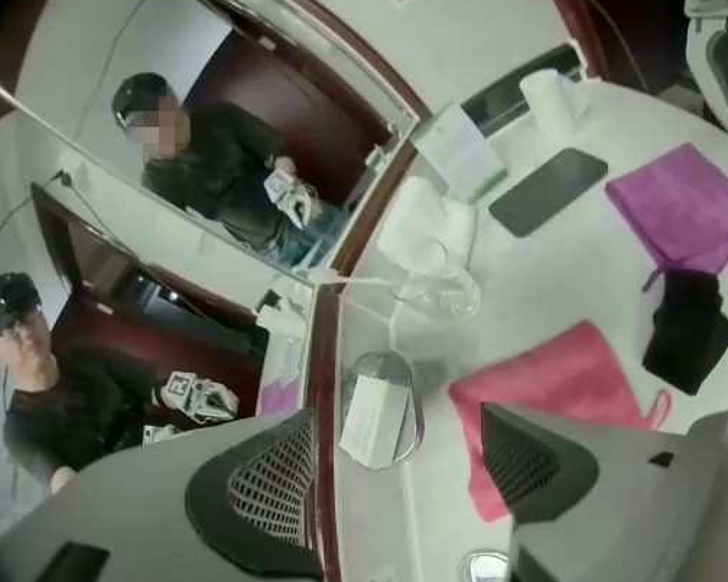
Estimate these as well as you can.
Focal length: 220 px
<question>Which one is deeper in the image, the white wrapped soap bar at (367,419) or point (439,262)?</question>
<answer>point (439,262)</answer>
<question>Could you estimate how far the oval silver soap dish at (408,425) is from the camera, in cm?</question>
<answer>15.4 cm</answer>
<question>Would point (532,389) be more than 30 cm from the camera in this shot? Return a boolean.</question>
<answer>false</answer>
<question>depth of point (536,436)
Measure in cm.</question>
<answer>4.7 cm</answer>
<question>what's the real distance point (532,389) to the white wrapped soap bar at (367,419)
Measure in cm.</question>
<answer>14.4 cm</answer>
